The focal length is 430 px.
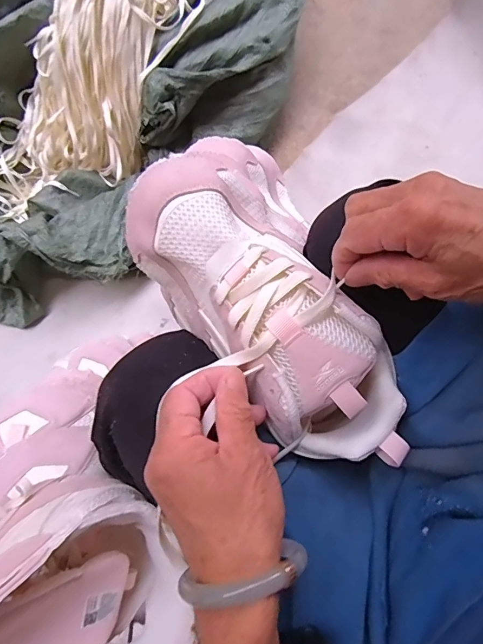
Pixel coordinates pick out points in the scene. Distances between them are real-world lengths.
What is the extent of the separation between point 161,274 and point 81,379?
21.3 centimetres

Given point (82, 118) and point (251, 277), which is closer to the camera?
point (251, 277)

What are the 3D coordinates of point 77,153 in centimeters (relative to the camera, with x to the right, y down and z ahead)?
(-26.6, -27.7, 69.6)

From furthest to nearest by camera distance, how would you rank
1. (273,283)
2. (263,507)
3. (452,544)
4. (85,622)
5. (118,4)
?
(118,4), (85,622), (452,544), (273,283), (263,507)

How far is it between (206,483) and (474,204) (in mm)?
191

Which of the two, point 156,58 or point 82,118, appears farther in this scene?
point 82,118

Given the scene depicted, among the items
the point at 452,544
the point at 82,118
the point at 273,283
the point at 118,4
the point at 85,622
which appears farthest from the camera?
the point at 82,118

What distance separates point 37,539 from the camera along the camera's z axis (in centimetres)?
28.6

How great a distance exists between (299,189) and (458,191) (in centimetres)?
58.6

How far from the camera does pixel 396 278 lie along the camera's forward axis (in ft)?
0.780

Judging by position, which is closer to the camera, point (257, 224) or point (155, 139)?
point (257, 224)

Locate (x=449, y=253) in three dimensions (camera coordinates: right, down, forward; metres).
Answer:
(0.103, -0.035, 0.205)

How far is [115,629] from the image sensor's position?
14.51 inches

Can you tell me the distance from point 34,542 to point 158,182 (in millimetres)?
240

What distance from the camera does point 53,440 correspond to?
15.72 inches

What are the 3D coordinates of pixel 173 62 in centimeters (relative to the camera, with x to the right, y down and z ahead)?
(-10.1, -38.7, 61.8)

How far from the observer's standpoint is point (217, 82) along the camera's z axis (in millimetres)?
669

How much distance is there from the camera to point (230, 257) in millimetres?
271

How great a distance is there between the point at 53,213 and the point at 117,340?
28.2 centimetres

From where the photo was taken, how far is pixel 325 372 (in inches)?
10.46

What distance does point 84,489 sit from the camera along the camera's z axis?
33.1cm

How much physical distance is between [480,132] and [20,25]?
0.801 meters

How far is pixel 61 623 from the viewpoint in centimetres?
32.9
